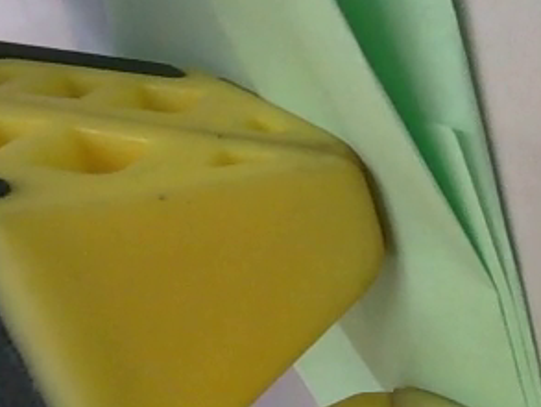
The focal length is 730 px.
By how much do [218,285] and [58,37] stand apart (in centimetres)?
13.4

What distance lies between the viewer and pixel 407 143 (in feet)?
0.240

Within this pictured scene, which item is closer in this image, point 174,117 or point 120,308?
point 120,308

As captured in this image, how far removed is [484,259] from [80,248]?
3.7cm

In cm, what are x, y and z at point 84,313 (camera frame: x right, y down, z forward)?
(-1.6, 1.0, 6.7)

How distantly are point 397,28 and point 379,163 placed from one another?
0.052 ft

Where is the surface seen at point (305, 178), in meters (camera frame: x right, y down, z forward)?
(0.004, -0.003, 0.077)

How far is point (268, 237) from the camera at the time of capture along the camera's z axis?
7.6 cm

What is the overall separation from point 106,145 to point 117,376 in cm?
2.6

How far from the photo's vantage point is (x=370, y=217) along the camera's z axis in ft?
0.268

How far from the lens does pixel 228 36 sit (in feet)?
0.334

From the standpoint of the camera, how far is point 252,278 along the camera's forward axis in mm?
75

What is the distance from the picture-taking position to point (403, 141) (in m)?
0.073

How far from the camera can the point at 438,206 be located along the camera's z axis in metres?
0.072

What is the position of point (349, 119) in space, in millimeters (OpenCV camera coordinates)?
(9, -9, 81)

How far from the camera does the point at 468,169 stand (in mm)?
67

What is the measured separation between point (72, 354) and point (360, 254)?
32 millimetres

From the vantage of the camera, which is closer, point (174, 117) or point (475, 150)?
point (475, 150)

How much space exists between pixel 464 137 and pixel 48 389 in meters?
0.044

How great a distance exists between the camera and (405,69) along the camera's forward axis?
0.233ft
